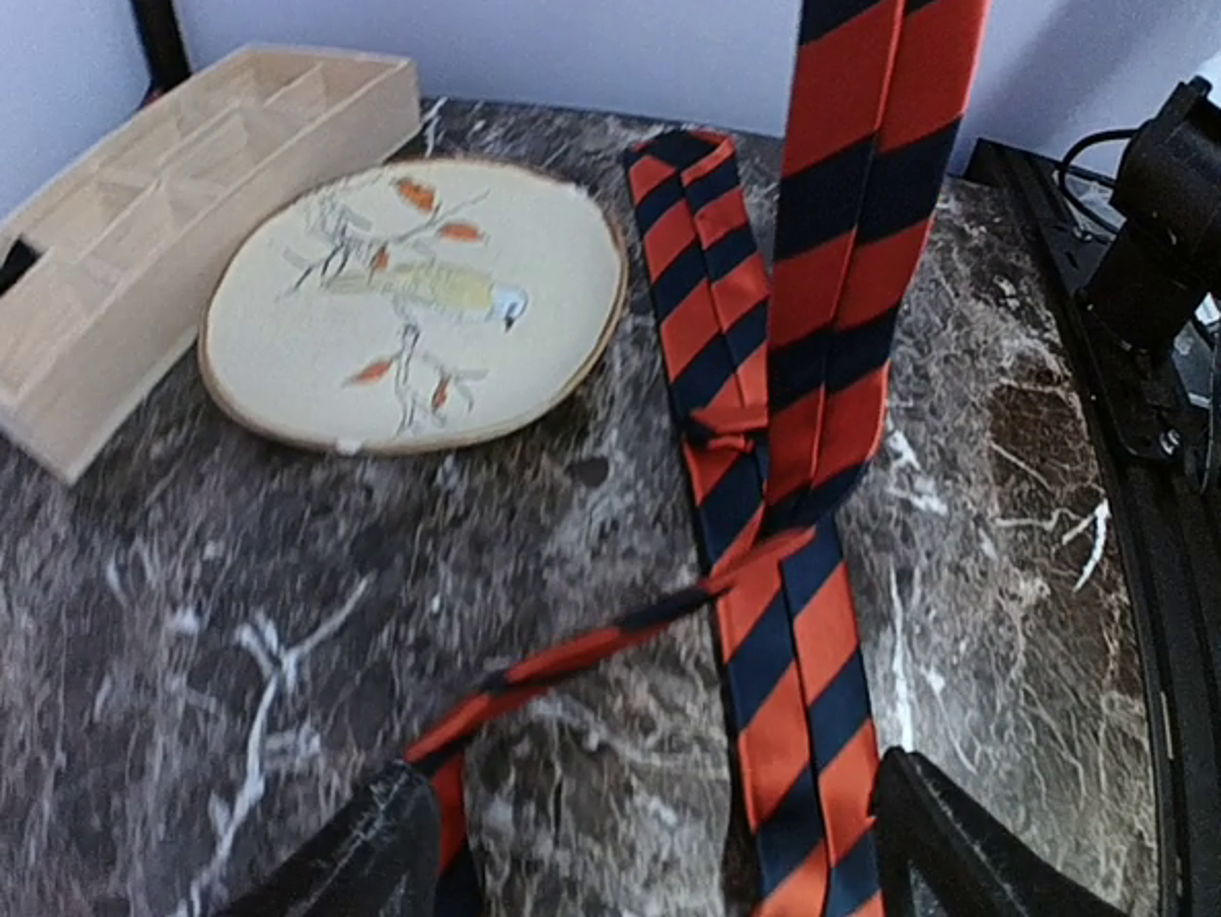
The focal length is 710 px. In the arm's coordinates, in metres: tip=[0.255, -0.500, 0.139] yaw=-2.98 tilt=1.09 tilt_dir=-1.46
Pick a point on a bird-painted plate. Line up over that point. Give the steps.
Bird-painted plate: at (418, 309)
Spot straight below the gripper: (617, 854)
Offset right in the picture: about -0.094 m
Offset up in the picture: about 0.218 m
Picture right, in the arm's axes = (cos(yaw), sin(yaw)) = (cos(-2.98), sin(-2.98)) = (-0.987, -0.161)
Picture up, in the arm's axes = (-sin(yaw), cos(yaw)) = (0.161, -0.987)
Move = offset right * picture right + offset up * picture up = -0.094 * (-0.987, -0.161) + 0.218 * (0.161, -0.987) = (0.128, -0.200) m
Goal = tip + move = (0.255, -0.500) + (0.128, -0.200) = (0.383, -0.700) m
Distance to move = sqrt(0.128^2 + (-0.200)^2) = 0.237 m
Lined up already (within 0.02 m)? 0.237 >= 0.02, so no
